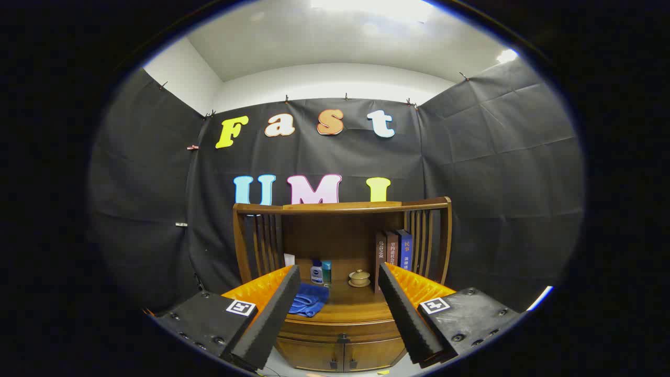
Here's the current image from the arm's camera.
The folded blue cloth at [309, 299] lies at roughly 16.3 in from the camera.
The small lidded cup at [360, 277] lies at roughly 23.0 in from the camera.
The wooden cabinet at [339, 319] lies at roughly 14.4 in from the camera.
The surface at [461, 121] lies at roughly 34.1 in from the camera.
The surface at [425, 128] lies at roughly 47.6 in from the camera.
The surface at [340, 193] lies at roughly 42.3 in from the camera.
